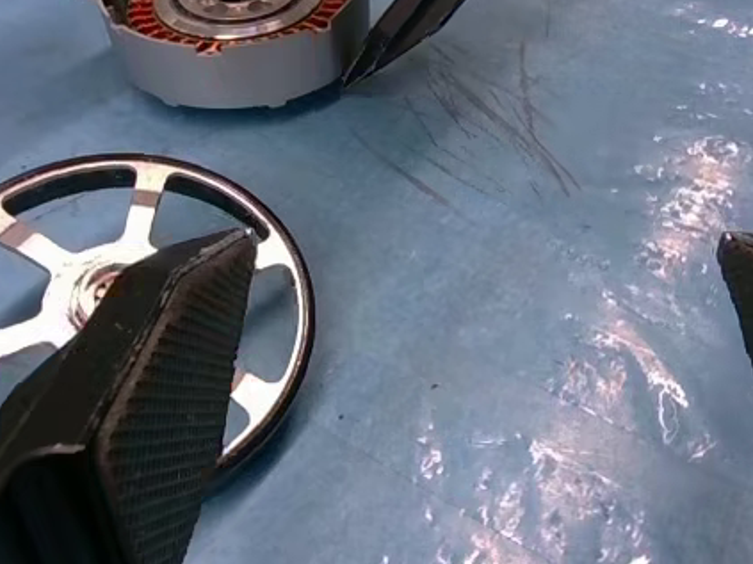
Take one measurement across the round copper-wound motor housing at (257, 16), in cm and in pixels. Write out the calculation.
Actual span ≈ 8.7 cm
Opposite edges: (106, 23), (367, 11)
Apparent span = √((367 - 106)² + (23 - 11)²) = 261 px
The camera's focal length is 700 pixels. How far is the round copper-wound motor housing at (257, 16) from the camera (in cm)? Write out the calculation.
Distance from the camera = focal length · actual span / apparent span = 700 · 8.7 / 261 = 23.3 cm
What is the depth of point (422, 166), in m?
0.225
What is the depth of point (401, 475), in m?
0.150
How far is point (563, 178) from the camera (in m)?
0.223
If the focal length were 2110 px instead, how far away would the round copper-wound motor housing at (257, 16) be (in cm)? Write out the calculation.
Distance from the camera = focal length · actual span / apparent span = 2110 · 8.7 / 261 = 70.3 cm
